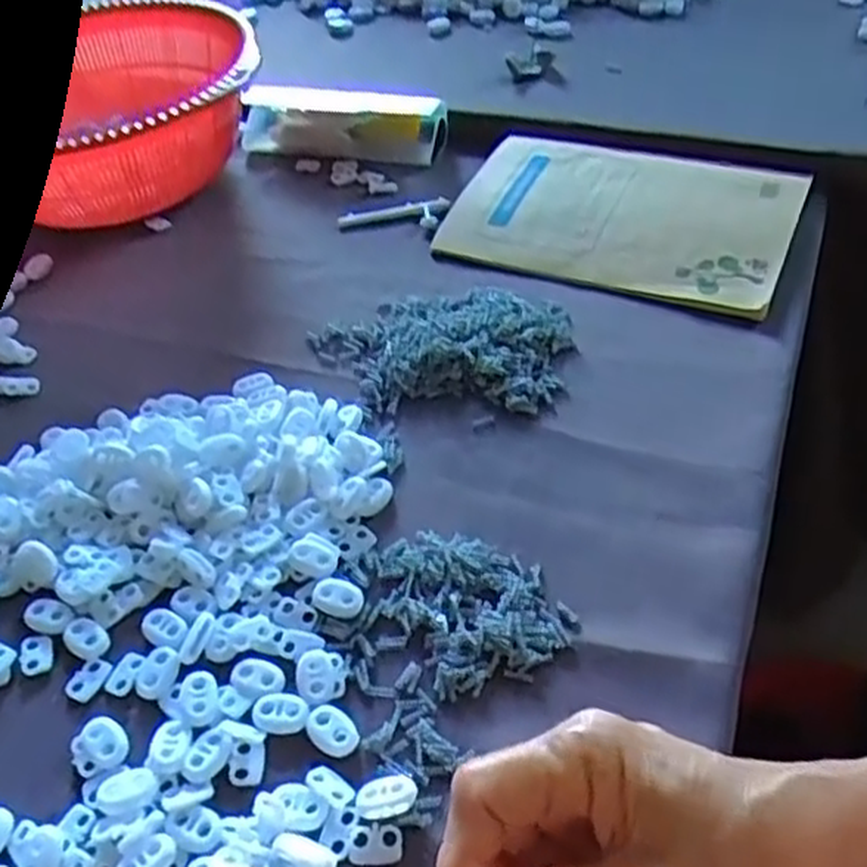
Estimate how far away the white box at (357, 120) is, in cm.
66.1
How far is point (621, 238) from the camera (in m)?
0.552
